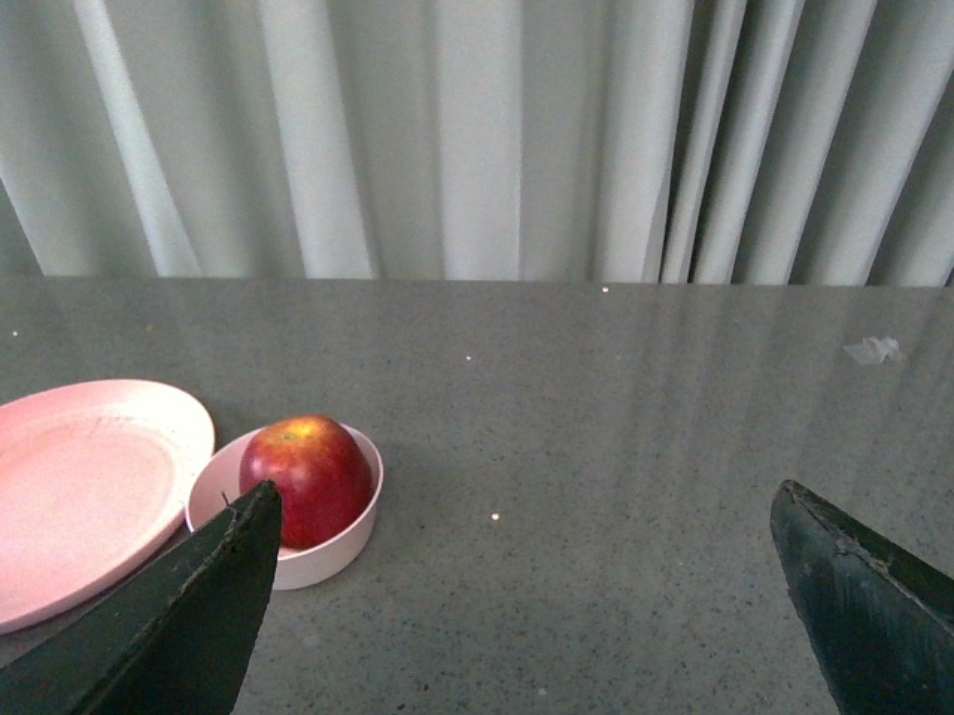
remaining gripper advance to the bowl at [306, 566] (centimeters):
16
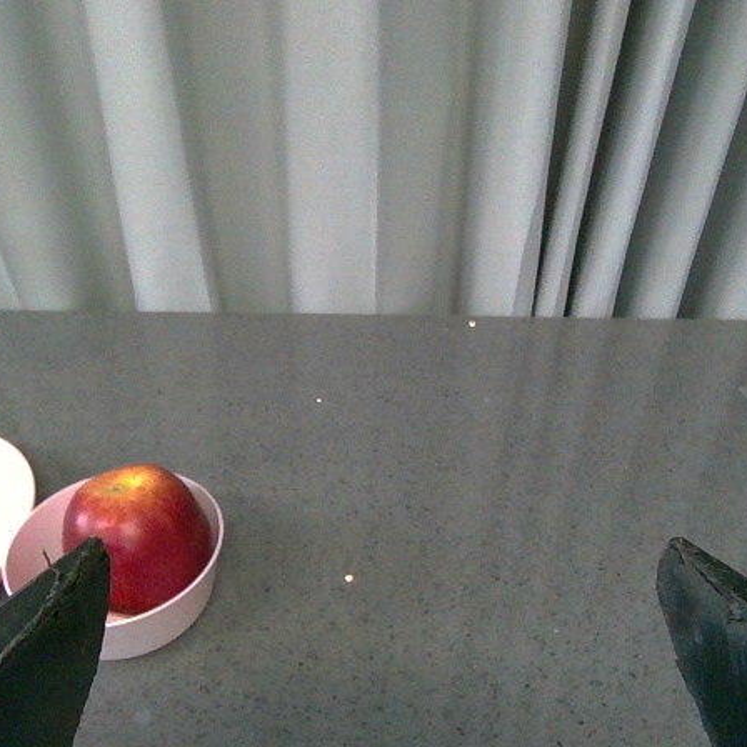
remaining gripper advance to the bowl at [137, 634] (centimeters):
16
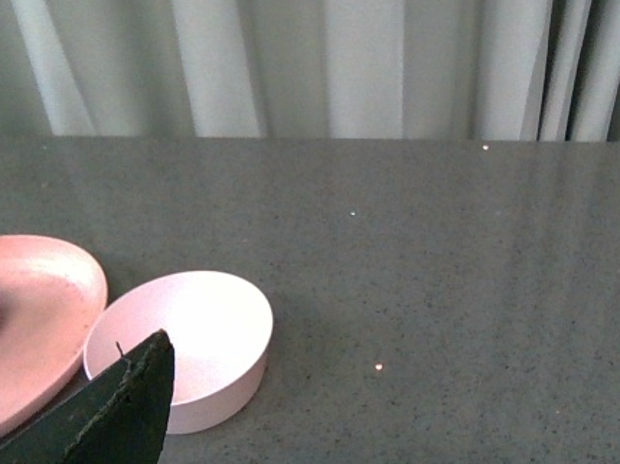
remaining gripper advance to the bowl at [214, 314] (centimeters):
26
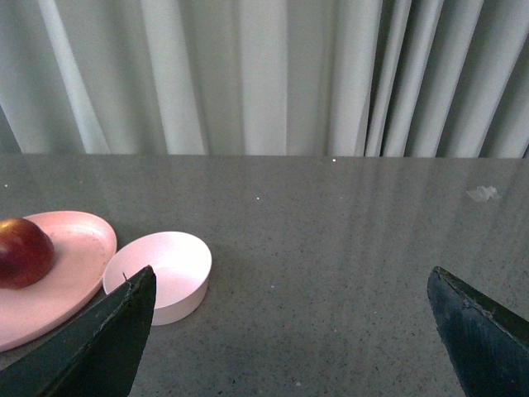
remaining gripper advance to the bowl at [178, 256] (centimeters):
26
